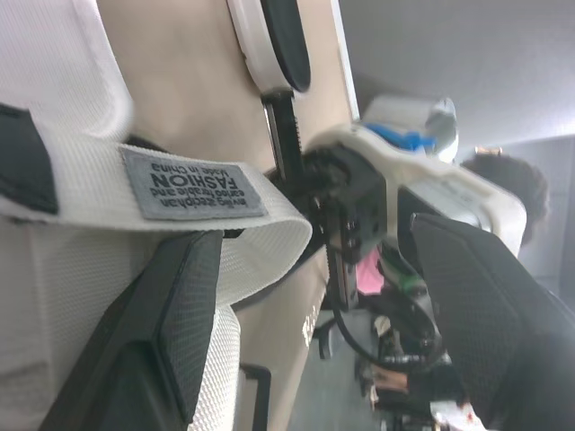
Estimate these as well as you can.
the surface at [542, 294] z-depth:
6.1 cm
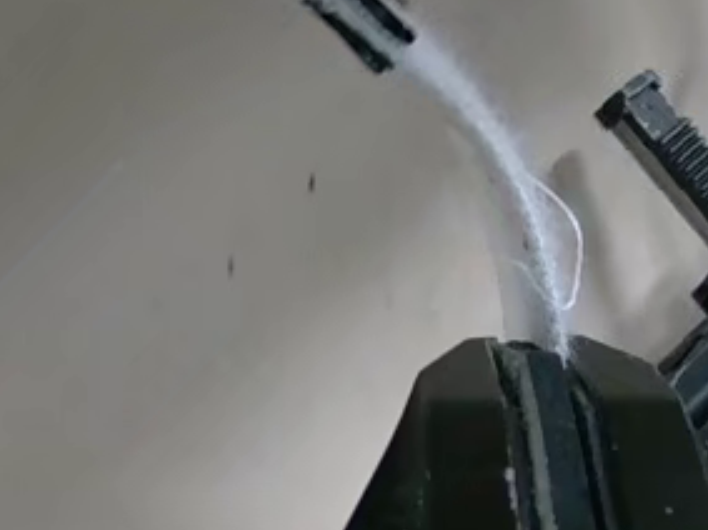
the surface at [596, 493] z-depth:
6.6 cm
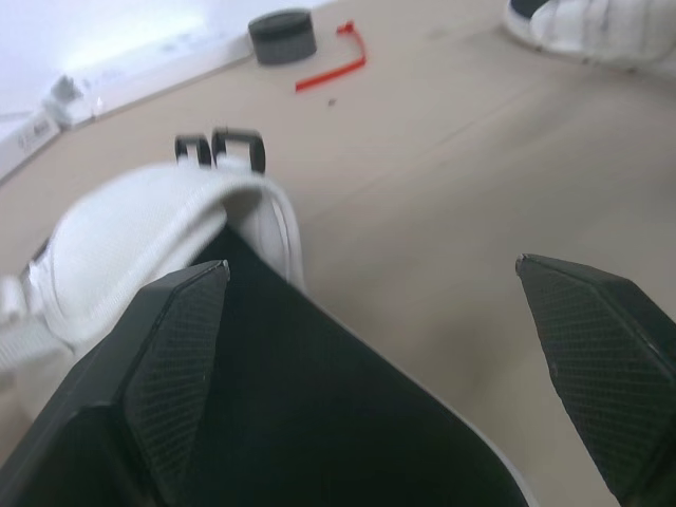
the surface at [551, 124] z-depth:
26.8 cm
